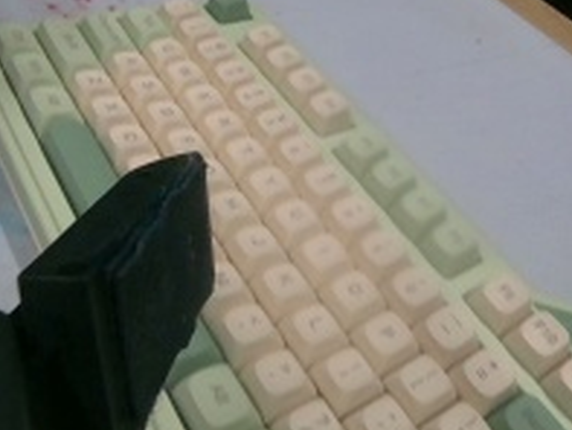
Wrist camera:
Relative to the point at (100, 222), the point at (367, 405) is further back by 0.108 metres.
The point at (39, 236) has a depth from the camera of 0.235 metres.
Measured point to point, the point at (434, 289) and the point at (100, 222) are 0.154 metres apart.
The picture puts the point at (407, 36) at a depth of 0.418 metres.
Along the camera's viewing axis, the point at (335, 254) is 0.223 metres out.
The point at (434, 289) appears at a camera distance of 0.215 metres.
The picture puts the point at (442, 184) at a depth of 0.314 metres.
